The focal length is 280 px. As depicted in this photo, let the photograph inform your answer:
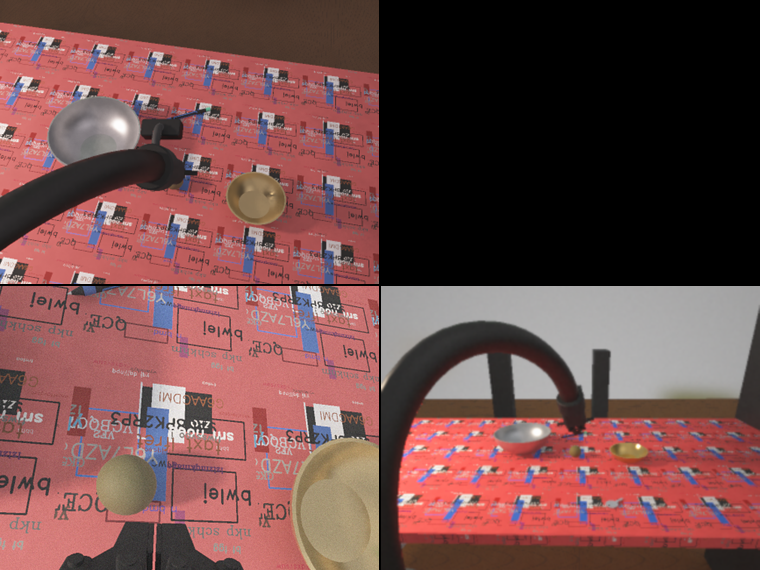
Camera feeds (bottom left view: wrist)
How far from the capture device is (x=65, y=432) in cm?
19.8

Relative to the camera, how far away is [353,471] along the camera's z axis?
9.60 inches

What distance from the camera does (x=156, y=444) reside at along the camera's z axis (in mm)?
215

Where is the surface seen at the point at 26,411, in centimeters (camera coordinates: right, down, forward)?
(-12.1, -1.2, 19.4)

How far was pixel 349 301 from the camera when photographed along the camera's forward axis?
32.5 cm

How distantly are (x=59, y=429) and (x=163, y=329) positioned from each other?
12.6 centimetres

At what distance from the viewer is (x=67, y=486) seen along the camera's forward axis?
0.188 meters

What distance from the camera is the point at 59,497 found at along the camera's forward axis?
0.184m

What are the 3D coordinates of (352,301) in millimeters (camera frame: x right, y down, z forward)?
(181, -141, 326)

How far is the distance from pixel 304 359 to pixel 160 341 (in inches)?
5.68

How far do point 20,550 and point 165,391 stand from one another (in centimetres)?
15.3

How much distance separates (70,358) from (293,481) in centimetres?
21.0

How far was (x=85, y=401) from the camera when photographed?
20.9 cm

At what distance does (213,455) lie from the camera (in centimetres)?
22.5

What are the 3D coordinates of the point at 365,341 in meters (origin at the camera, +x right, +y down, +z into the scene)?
(0.187, -0.092, 0.312)

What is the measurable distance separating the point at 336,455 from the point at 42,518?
0.227m

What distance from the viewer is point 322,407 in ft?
0.887
